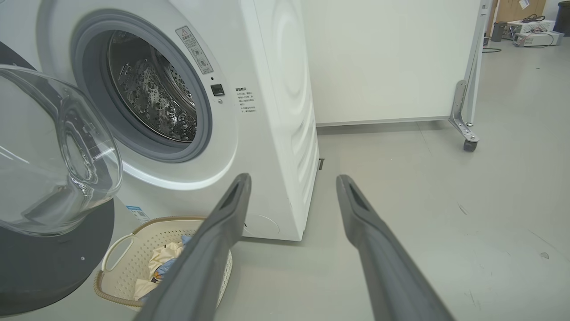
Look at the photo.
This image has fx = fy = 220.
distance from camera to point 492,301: 0.424 m.
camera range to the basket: 0.548 m.
